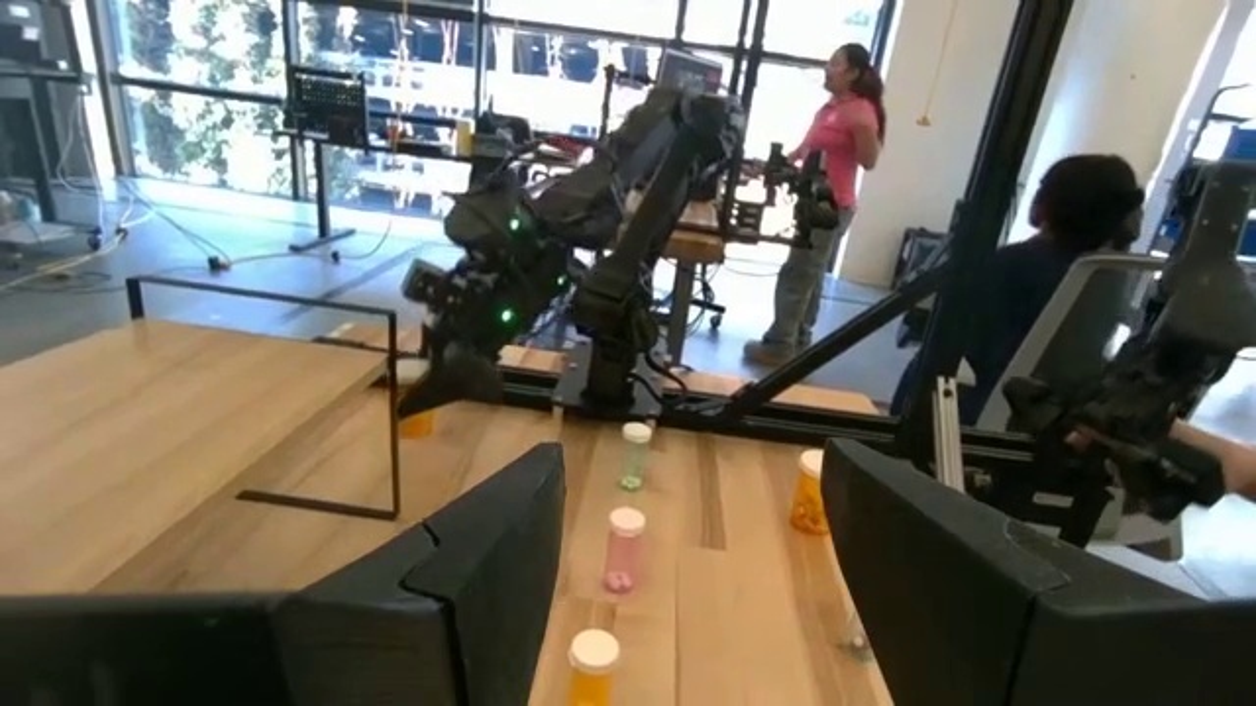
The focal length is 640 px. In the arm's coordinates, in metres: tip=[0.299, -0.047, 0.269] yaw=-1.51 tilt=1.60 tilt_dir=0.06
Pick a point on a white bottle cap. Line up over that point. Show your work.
White bottle cap: at (595, 646)
Where the gripper would land: below the image
Error right in the image ≈ 0.000 m
Error up in the image ≈ 0.185 m
Image right, in the arm's axes = (cos(yaw), sin(yaw)) = (cos(-1.51), sin(-1.51)) = (0.061, -0.998)
Image up, in the arm's axes = (-sin(yaw), cos(yaw)) = (0.998, 0.061)
Move = error right × image right + error up × image up = 0.000 × (0.061, -0.998) + 0.185 × (0.998, 0.061) = (0.185, 0.011) m
New position = tip + move = (0.299, -0.047) + (0.185, 0.011) = (0.484, -0.036) m
Distance to move = √(0.185² + 0.011²) = 0.185 m
Lined up before the move (within 0.02 m)? 0.185 ≥ 0.02, so no
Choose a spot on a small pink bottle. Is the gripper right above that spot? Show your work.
Small pink bottle: at (625, 516)
Where the gripper would land: below the image
Error right in the image ≈ 0.015 m
Error up in the image ≈ 0.316 m
Image right, in the arm's axes = (cos(yaw), sin(yaw)) = (cos(-1.51), sin(-1.51)) = (0.061, -0.998)
Image up, in the arm's axes = (-sin(yaw), cos(yaw)) = (0.998, 0.061)
Move = error right × image right + error up × image up = 0.015 × (0.061, -0.998) + 0.316 × (0.998, 0.061) = (0.316, 0.004) m
New position = tip + move = (0.299, -0.047) + (0.316, 0.004) = (0.615, -0.043) m
Distance to move = √(0.316² + 0.004²) = 0.316 m
Lined up (within 0.02 m)? 0.316 ≥ 0.02, so no
